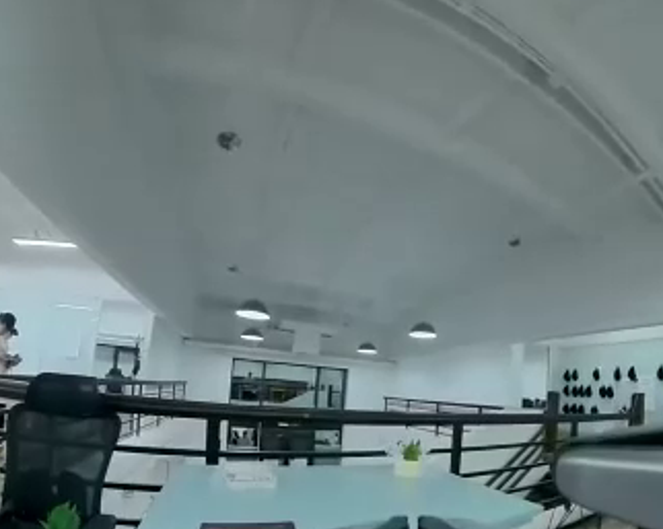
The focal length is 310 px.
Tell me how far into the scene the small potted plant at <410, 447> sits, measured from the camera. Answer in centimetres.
around 110.1 centimetres
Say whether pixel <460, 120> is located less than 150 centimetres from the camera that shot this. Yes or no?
no
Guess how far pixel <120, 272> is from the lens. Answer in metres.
around 3.529 metres
